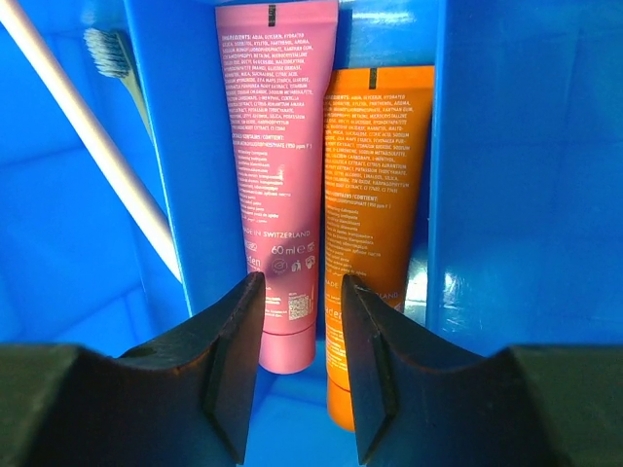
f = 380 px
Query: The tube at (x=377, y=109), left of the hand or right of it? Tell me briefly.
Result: Easy: right.
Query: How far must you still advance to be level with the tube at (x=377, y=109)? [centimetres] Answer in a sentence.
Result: That'd be 3.7 cm.
